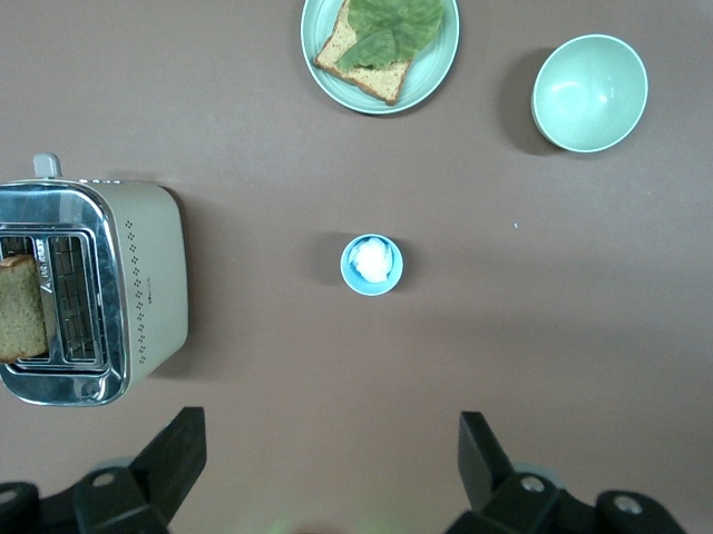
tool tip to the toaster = 392 mm
